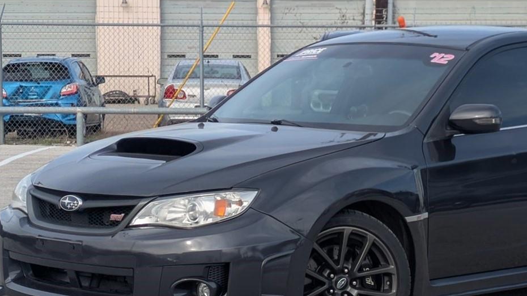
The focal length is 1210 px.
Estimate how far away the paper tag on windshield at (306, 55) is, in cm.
719.9
